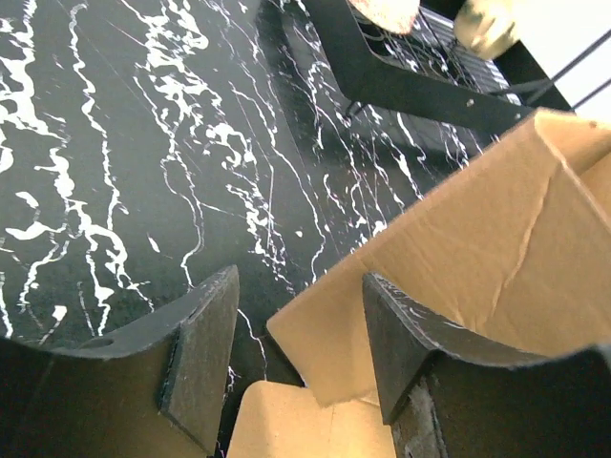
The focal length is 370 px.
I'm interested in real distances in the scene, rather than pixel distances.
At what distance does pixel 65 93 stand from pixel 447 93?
0.34 metres

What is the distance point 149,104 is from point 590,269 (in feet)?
0.92

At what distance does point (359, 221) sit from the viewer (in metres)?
0.31

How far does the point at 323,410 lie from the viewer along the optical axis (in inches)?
8.56

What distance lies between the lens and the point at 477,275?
0.424 ft

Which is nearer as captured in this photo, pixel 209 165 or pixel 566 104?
pixel 209 165

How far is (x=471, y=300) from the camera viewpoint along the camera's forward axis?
13.4 centimetres

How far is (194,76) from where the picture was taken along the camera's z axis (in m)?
0.31

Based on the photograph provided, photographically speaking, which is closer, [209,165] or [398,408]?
[398,408]

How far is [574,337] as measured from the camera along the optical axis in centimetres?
11.3

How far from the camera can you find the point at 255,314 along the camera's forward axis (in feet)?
0.75

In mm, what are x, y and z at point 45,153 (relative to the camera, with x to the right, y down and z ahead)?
(-155, -47, 219)

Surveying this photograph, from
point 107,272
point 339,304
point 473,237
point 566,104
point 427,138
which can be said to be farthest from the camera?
point 566,104

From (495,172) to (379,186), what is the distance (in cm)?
23.6

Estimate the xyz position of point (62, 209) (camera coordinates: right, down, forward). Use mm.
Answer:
(-137, -13, 207)

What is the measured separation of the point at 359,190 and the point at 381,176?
4.0 cm

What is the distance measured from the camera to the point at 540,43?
0.67 meters

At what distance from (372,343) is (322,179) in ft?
0.68

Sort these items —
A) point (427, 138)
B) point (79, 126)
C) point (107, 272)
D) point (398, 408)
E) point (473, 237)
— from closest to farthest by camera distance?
point (398, 408)
point (473, 237)
point (107, 272)
point (79, 126)
point (427, 138)

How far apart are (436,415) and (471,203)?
0.253 ft

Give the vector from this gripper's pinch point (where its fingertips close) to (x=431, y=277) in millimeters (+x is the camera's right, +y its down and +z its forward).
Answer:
(49, -2, -9)

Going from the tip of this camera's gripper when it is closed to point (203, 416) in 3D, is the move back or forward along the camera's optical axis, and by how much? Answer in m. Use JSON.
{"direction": "back", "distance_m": 0.047}

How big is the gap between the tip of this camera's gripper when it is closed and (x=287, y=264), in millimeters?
109

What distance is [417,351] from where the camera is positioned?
0.263ft

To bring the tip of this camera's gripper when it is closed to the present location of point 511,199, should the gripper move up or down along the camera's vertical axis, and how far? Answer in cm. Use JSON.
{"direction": "up", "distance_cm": 3.0}

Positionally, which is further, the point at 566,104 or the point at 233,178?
the point at 566,104

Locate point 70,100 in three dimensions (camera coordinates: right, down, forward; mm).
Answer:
(-157, -87, 244)
